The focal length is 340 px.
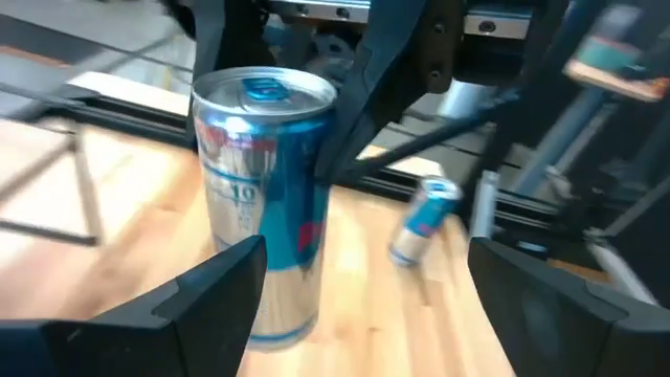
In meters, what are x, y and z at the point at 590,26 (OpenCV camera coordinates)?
(0.343, -0.224, 0.455)

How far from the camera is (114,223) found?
0.42m

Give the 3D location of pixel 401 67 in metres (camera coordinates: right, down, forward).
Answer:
(0.026, -0.051, 0.137)

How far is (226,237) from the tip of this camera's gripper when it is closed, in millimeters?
58

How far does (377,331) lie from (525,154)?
257.6 centimetres

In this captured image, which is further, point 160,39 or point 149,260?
point 160,39

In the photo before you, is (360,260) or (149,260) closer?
(149,260)

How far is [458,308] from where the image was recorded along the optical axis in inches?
18.53

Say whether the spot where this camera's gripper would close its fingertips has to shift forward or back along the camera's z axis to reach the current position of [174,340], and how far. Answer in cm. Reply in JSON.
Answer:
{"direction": "back", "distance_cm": 5.2}

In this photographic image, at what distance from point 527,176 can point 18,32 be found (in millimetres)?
3806

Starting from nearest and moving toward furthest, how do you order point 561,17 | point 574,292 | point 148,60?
point 574,292
point 561,17
point 148,60

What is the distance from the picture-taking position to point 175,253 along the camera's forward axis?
416mm

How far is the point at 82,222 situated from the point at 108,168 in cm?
11.2

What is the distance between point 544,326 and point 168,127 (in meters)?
0.64

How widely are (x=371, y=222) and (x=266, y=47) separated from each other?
0.42 meters

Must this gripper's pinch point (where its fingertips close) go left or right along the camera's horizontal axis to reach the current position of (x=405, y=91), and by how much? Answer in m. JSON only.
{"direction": "right", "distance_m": 0.019}

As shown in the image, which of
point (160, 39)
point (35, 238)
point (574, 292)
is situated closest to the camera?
point (574, 292)

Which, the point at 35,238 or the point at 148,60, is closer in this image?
the point at 35,238

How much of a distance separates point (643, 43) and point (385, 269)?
262.9 centimetres

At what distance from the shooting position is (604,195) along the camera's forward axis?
2.014 feet

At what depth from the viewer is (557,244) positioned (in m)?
0.68

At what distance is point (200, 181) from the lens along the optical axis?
1.728ft

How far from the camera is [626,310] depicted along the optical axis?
0.06m

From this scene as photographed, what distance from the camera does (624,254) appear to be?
2.24 m

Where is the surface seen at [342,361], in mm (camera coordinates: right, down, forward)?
(5, 185, 368)

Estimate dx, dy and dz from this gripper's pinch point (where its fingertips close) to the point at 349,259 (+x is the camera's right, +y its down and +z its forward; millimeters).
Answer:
(6, 77, 379)

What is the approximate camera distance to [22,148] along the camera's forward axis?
0.924 ft
